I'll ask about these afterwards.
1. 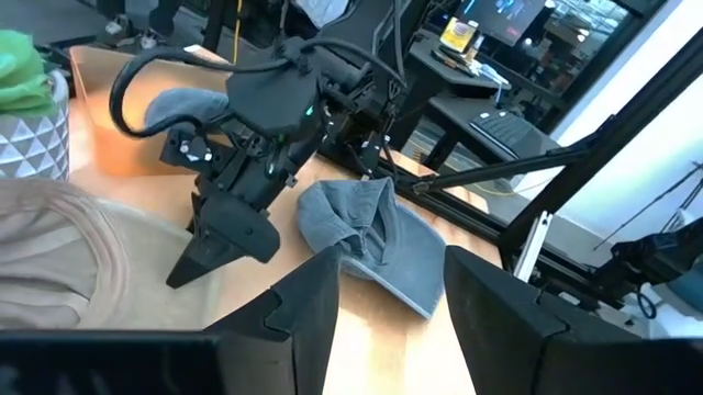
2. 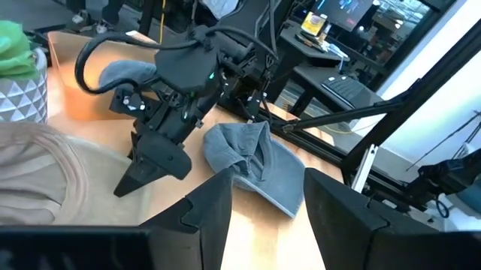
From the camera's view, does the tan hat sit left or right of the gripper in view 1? left
